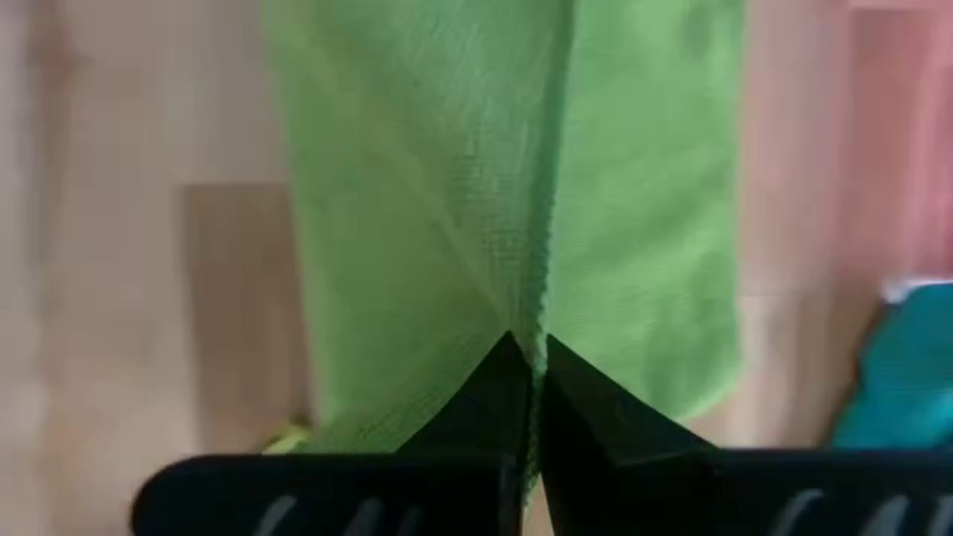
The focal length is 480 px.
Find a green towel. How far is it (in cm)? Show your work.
Position in the image: (577, 194)
Endpoints: (297, 225), (733, 225)
Span in the image = 733 - 297 = 436 px
Real span ≈ 17.7 cm
Depth = focal length × real span / span in the image = 480 × 17.7 / 436 = 19.5 cm
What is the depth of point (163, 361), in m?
0.18
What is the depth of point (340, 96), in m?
0.17
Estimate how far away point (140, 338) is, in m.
0.18
